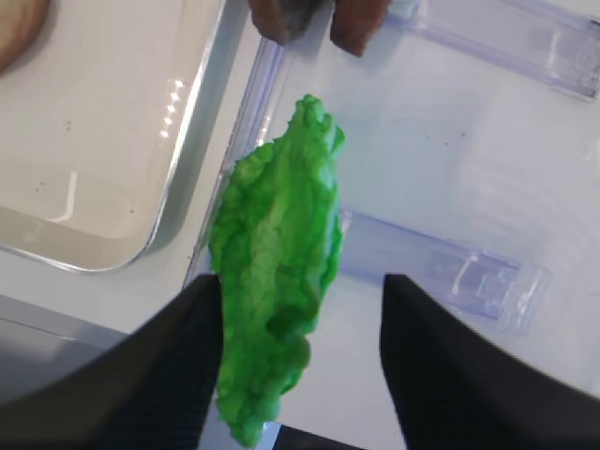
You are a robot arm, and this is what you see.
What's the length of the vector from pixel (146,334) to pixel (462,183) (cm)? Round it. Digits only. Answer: 19
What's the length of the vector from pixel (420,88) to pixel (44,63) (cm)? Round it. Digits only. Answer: 18
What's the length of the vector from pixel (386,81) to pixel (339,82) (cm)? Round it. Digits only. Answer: 2
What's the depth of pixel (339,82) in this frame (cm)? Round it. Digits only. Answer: 23
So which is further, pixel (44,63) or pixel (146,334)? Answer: pixel (44,63)
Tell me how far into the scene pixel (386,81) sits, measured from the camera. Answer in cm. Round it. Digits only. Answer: 23
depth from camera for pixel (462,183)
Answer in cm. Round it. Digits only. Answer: 24
